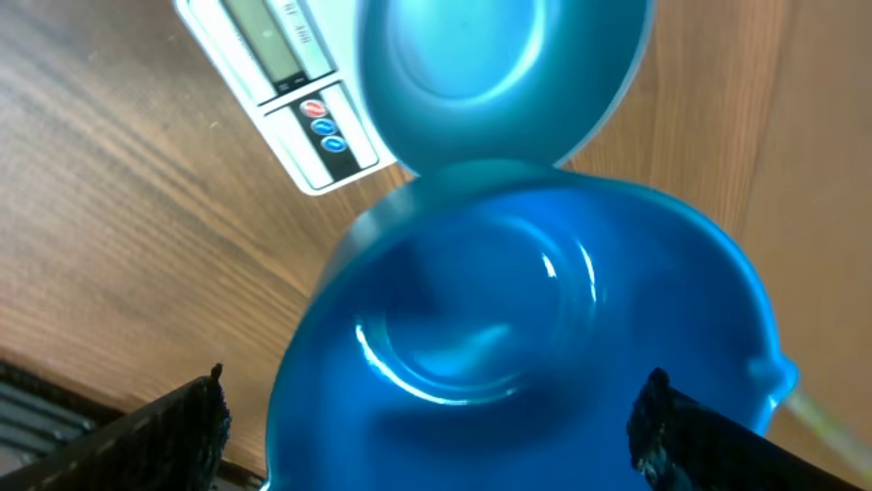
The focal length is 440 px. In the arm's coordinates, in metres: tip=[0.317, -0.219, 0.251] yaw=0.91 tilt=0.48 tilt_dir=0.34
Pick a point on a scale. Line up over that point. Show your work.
Scale: at (277, 42)
Going straight down, the gripper lands at: (277, 61)
Error right in the picture ≈ 0.002 m
Error up in the picture ≈ 0.010 m
Picture right, in the arm's axes = (cos(yaw), sin(yaw)) = (cos(0.91), sin(0.91)) = (0.614, 0.790)
Picture up, in the arm's axes = (-sin(yaw), cos(yaw)) = (-0.790, 0.614)
Move = error right × picture right + error up × picture up = 0.002 × (0.614, 0.790) + 0.010 × (-0.790, 0.614) = (-0.007, 0.008) m
New position = tip + move = (0.317, -0.219) + (-0.007, 0.008) = (0.310, -0.211) m
Length of the move = √((-0.007)² + 0.008²) = 0.011 m
Lined up already (within 0.02 m)? 0.011 < 0.02, so yes
